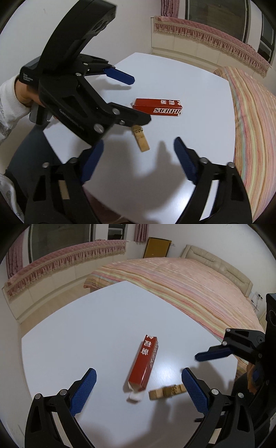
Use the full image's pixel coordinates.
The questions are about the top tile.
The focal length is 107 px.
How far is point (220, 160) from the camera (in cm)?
11.3
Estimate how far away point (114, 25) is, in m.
0.637
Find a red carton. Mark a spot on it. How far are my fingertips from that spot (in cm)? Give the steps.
Where the fingertips would meet: pixel (138, 141), depth ≈ 12.9 cm
Red carton: pixel (159, 107), depth ≈ 16.7 cm
Forward = object depth − fingertip depth = 16.7 − 12.9 = 3.8 cm
Right of the fingertips ≈ 3.3 cm
Down from the fingertips ≈ -4.4 cm
Total distance = √(forward² + right² + down²) = √(3.8² + 3.3² + (-4.4)²) = 6.7 cm
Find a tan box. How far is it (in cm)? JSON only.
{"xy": [140, 139], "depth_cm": 14.3}
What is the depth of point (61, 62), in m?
0.073
